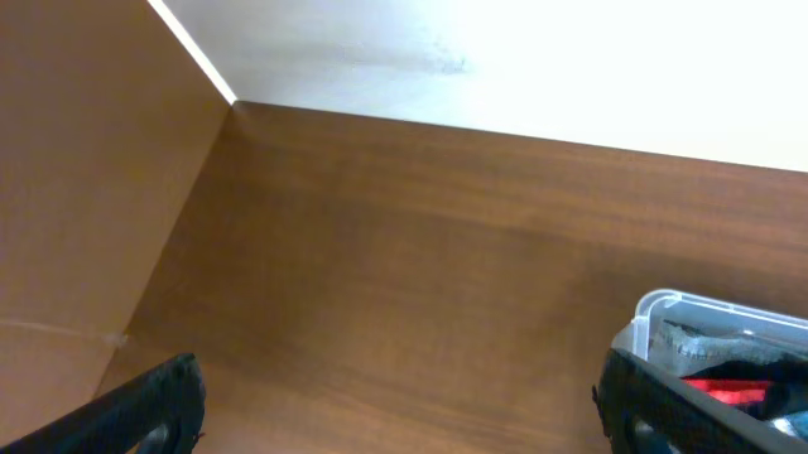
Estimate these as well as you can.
whats the distance gripper tips -> the container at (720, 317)
about 40.9 cm
